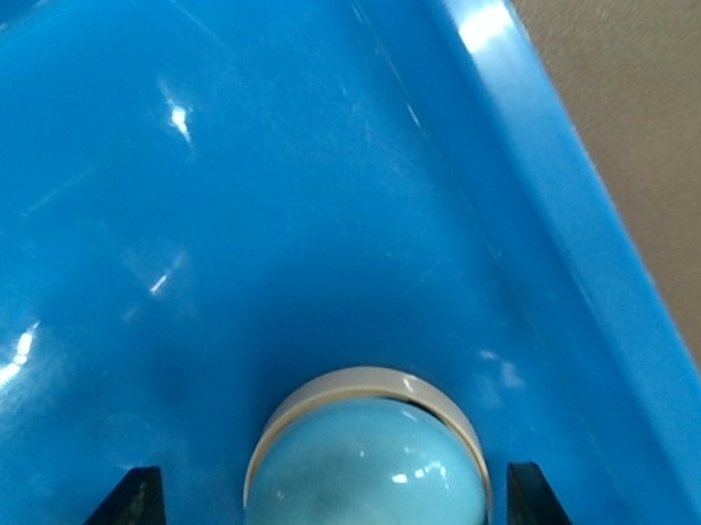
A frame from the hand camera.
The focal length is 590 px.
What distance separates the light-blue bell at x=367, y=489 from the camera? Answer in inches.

approximately 5.0in

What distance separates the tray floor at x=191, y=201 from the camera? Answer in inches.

approximately 6.1in

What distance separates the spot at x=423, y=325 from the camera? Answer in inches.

approximately 6.1in

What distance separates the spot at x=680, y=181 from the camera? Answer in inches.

approximately 5.9in

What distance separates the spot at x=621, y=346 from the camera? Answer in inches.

approximately 4.9in

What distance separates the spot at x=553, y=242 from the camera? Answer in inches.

approximately 4.9in

